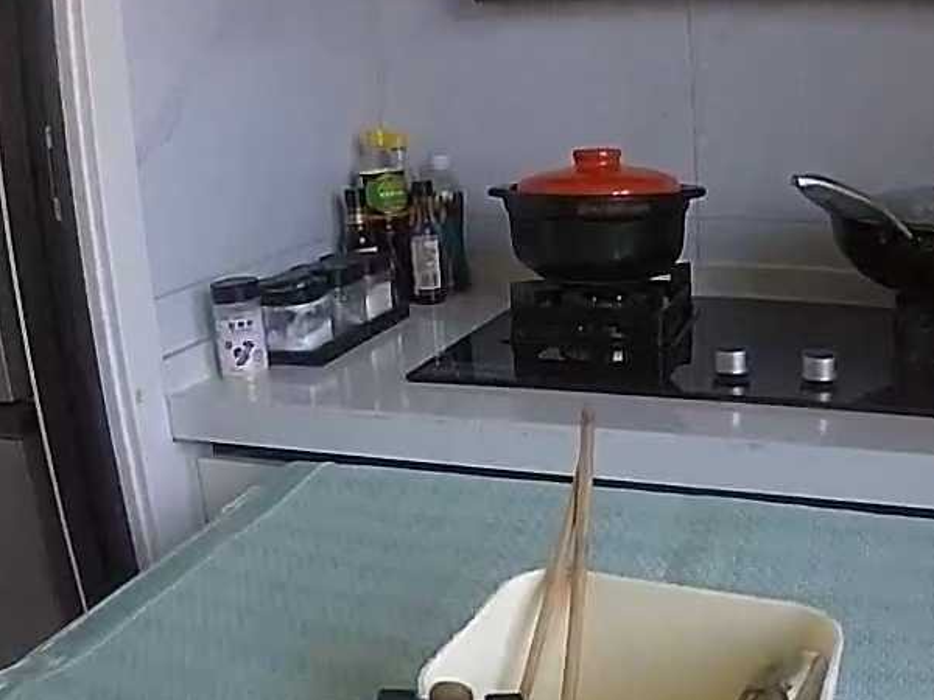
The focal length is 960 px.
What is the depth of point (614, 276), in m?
1.05
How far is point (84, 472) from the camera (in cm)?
102.7
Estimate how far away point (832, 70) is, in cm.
113.9
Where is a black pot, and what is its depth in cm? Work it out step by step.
Pixel: (576, 240)
Edges: (511, 234), (684, 234)
Size in pixels = 684 - 511 = 173 px
Actual size ≈ 19.8 cm
Distance = focal length × actual size / size in pixels = 960 × 19.8 / 173 = 109.9 cm
